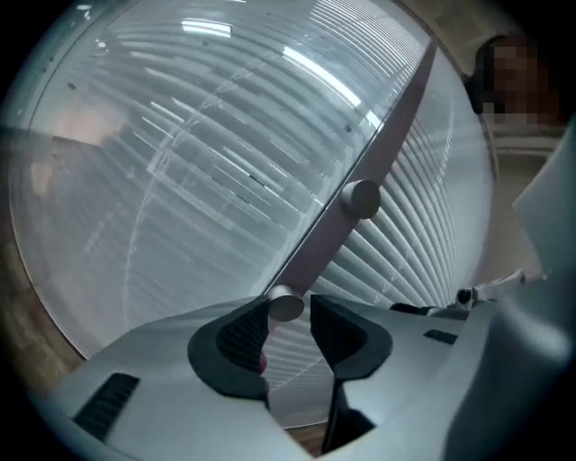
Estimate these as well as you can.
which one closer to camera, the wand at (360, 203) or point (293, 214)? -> wand at (360, 203)
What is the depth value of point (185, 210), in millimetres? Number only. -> 111
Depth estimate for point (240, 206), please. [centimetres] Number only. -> 12.0
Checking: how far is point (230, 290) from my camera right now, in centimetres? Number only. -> 13.2
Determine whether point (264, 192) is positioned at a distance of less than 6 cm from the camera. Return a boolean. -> False
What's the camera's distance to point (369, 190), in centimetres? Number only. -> 9.9
